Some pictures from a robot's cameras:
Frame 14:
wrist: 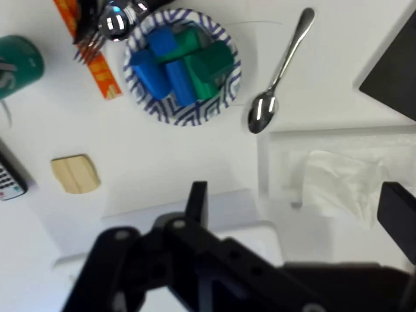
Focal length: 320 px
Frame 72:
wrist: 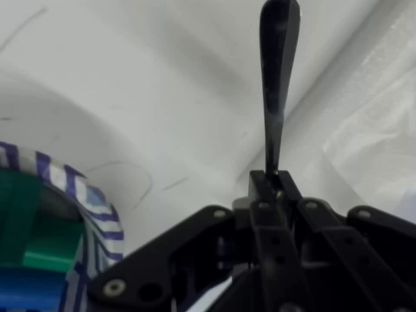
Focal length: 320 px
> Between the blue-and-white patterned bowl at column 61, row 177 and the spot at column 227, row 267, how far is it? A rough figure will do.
about 0.09m
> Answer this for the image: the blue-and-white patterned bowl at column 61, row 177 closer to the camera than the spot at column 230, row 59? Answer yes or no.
yes
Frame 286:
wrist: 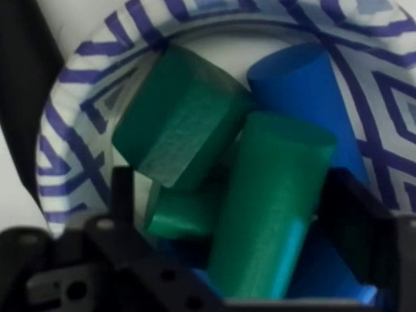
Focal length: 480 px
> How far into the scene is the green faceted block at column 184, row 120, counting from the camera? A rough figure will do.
about 0.17m
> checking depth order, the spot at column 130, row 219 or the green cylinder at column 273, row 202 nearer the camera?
the spot at column 130, row 219
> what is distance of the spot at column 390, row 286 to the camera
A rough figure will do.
about 0.10m
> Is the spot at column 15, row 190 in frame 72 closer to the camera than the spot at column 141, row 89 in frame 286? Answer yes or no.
yes
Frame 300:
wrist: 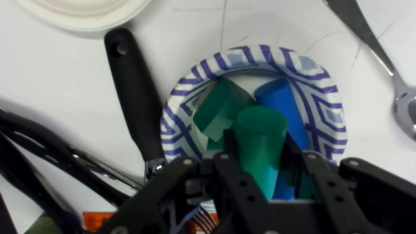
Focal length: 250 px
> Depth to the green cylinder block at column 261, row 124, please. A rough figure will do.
about 0.15m
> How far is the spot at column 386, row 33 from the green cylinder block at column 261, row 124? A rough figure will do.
about 0.14m
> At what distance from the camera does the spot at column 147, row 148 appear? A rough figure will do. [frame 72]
about 0.21m
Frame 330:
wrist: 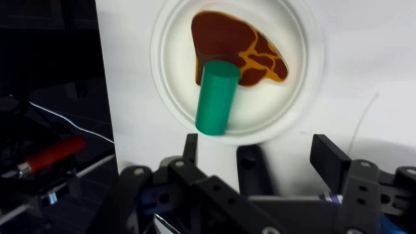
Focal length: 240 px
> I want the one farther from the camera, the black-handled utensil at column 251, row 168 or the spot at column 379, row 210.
the black-handled utensil at column 251, row 168
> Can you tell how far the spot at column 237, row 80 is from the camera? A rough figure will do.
about 0.20m
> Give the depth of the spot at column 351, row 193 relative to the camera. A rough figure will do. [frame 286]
about 0.15m
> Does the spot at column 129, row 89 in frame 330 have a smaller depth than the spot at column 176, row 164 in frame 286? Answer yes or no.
no
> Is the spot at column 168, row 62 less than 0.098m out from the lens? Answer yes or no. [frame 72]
no
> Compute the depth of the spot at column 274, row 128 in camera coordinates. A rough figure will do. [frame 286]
about 0.17m
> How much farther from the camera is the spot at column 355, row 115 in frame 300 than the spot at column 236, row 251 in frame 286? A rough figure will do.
0.05m
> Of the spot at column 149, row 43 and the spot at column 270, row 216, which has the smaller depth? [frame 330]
the spot at column 270, row 216
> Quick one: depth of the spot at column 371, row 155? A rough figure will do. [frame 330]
about 0.20m
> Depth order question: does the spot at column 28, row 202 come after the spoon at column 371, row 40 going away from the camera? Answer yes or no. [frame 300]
yes
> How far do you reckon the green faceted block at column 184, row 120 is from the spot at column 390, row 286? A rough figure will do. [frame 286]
about 0.09m
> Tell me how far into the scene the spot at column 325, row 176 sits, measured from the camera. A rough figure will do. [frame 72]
about 0.25m
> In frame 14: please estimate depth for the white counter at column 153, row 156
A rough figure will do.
about 0.52m
